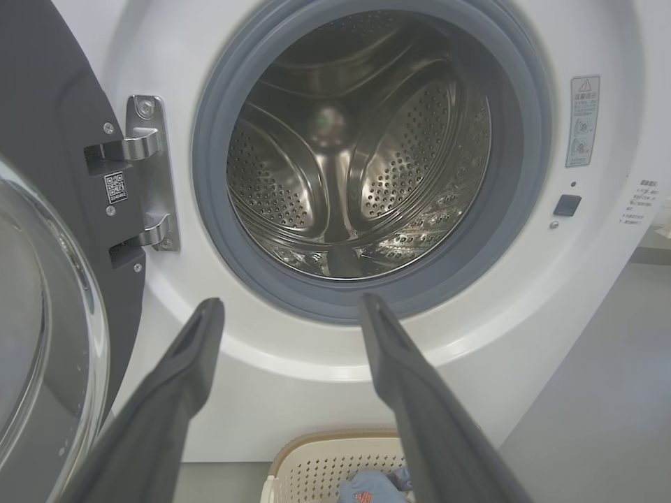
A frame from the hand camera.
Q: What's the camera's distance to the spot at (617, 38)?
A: Around 27.2 centimeters
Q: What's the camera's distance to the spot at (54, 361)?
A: Around 19.7 centimeters
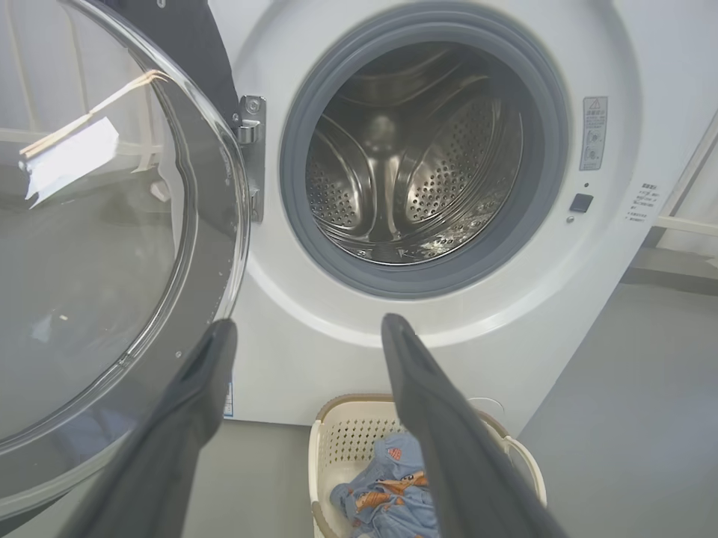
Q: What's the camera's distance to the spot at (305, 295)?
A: Around 50.0 centimeters
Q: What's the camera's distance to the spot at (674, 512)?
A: Around 64.2 centimeters
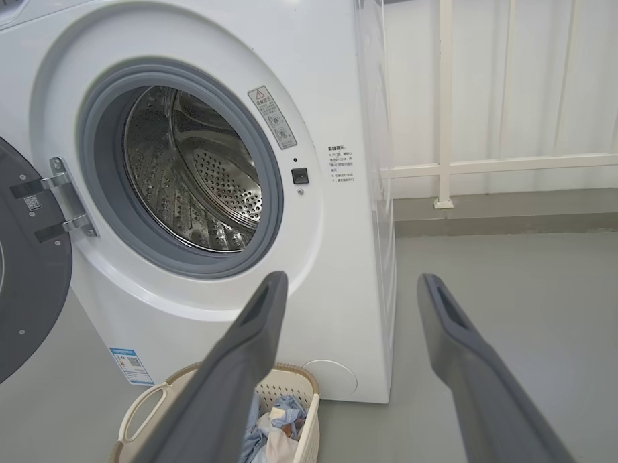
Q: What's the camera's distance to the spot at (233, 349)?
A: Around 7.4 centimeters
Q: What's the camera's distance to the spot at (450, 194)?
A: Around 130.8 centimeters
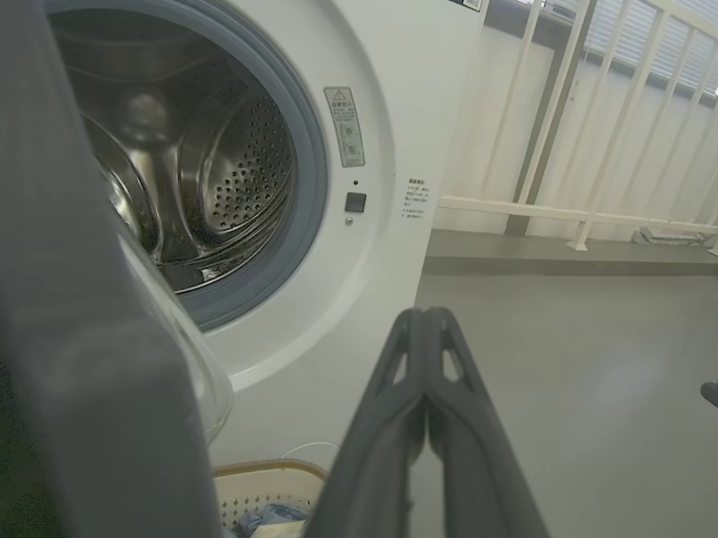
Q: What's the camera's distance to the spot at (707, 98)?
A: Around 148.0 centimeters
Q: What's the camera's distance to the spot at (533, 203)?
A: Around 156.1 centimeters
